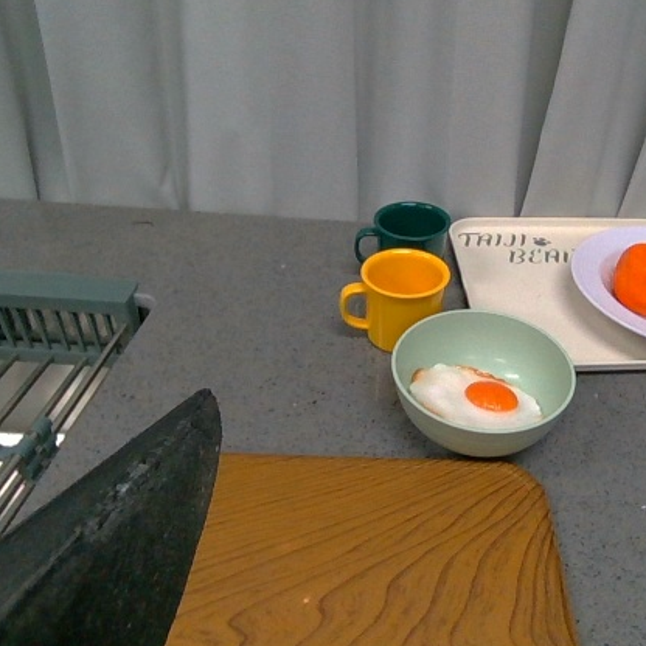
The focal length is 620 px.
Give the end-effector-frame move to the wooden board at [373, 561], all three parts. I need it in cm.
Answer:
Left 3.5cm / down 25.0cm / forward 16.4cm
